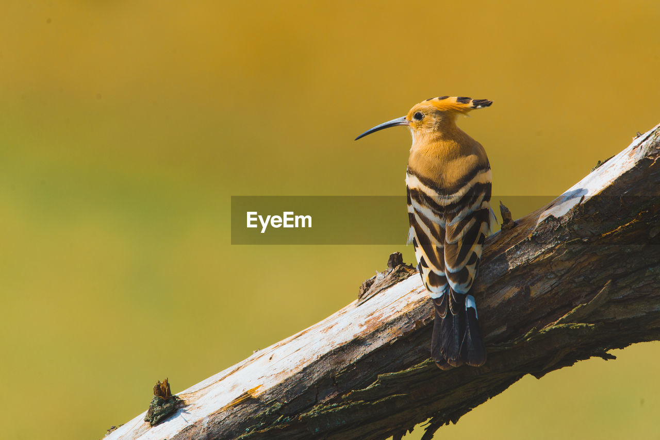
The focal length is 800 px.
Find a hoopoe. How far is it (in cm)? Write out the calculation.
Position in the image: (447, 221)
Edges: (439, 98), (459, 365)
Span in the image = √((459 − 439)² + (365 − 98)²) = 268 px
Real span ≈ 23.0 cm
Distance = focal length × real span / span in the image = 800 × 23.0 / 268 = 68.7 cm
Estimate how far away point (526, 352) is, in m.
0.65
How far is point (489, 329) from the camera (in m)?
0.65
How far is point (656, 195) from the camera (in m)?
0.61
